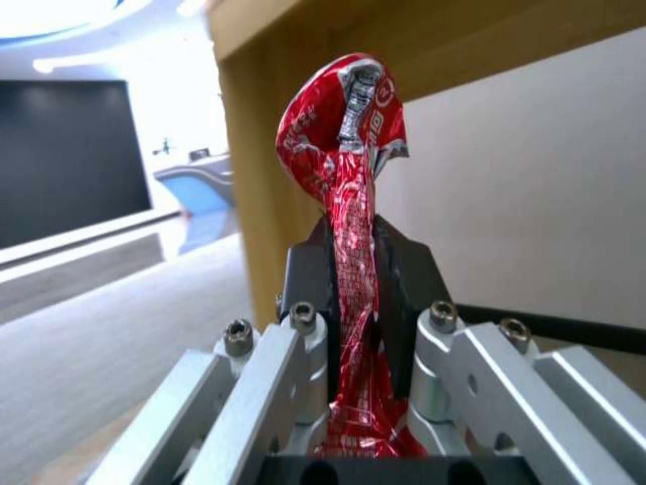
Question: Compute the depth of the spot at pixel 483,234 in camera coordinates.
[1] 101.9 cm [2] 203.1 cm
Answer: 1

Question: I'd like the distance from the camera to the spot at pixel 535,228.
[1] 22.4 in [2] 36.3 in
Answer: 2

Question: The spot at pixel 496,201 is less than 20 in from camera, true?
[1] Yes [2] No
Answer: 2

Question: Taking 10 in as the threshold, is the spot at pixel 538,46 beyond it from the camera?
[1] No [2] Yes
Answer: 2

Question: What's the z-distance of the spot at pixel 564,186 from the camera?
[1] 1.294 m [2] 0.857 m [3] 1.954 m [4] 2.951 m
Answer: 2

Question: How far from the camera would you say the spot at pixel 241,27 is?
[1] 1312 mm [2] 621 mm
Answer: 2

